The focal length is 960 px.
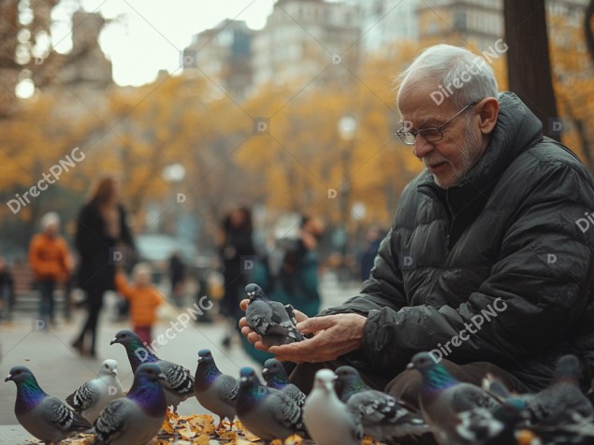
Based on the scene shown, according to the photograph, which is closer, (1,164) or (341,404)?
(341,404)

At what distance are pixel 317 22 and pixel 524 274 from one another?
53.0m

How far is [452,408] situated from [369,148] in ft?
132

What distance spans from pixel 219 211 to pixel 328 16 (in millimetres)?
12678

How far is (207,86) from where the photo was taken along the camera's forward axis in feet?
138

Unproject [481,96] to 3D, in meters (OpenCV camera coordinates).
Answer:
(0.74, -0.51, 3.86)

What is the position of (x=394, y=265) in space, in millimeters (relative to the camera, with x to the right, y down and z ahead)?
(457, 200, 4498)

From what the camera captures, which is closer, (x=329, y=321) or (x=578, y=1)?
(x=329, y=321)

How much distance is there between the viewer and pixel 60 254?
16.3 m

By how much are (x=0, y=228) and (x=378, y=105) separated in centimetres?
1830

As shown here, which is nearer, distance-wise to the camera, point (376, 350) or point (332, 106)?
point (376, 350)

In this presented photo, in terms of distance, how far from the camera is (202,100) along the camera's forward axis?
42.6 meters

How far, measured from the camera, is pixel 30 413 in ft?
13.3

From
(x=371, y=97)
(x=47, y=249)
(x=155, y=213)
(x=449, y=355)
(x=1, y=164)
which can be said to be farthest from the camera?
(x=155, y=213)

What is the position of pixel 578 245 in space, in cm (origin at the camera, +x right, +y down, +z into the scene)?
(100, 8, 339)

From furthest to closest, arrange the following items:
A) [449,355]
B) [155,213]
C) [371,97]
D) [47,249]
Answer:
[155,213] > [371,97] > [47,249] > [449,355]

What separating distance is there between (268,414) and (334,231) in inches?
2196

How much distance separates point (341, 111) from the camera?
4599 centimetres

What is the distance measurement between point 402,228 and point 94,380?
165cm

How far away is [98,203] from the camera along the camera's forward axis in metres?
12.0

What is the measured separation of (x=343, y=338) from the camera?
3642 mm

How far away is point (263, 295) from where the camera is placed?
4024 millimetres

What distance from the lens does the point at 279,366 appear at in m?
4.14
